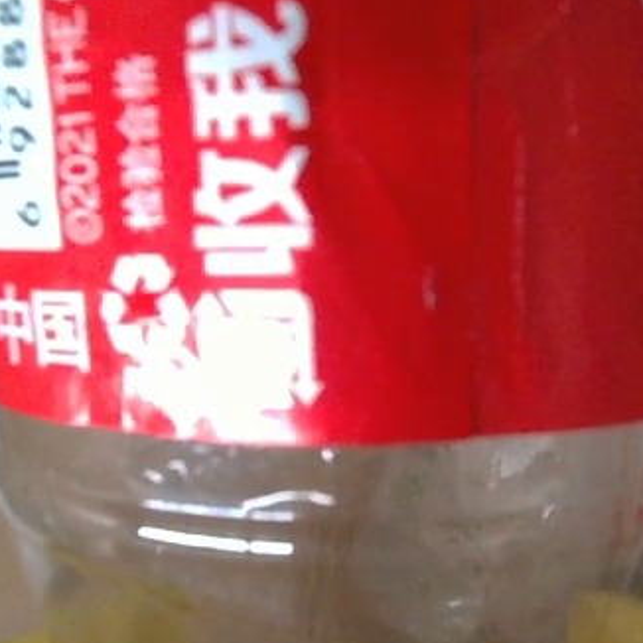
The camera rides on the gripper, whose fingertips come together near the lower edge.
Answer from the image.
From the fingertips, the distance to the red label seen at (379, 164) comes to 63 mm.
